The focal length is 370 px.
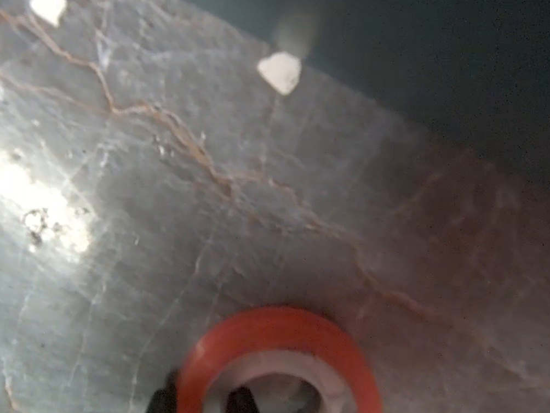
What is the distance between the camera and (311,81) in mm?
81

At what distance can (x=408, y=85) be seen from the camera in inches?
3.40

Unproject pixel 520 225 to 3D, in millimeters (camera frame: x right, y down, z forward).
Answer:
(57, 4, 104)

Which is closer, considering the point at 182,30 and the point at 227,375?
the point at 182,30

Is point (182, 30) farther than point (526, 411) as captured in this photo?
No

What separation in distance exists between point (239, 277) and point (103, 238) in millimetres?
34

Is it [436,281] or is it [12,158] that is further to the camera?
[436,281]

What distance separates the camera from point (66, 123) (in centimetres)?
7.1

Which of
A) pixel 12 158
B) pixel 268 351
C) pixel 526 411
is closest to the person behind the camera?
pixel 12 158

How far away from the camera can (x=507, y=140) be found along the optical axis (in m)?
0.095

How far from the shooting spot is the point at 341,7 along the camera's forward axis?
0.078m

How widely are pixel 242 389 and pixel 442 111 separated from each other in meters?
0.076

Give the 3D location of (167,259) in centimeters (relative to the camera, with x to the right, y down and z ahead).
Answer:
(-2.6, 1.2, 8.5)

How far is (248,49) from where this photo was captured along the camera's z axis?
76mm

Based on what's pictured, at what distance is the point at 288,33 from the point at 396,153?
3.5cm

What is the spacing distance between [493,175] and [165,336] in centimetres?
8.6

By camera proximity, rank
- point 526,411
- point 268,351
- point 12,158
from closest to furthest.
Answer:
point 12,158 → point 268,351 → point 526,411

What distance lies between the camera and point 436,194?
0.316 feet

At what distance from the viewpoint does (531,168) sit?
0.099 meters

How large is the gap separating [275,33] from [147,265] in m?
0.056

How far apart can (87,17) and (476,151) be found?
89 mm

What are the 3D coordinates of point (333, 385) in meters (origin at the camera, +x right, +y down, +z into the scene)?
(0.014, 0.044, 0.103)

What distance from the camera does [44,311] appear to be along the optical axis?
0.081 m
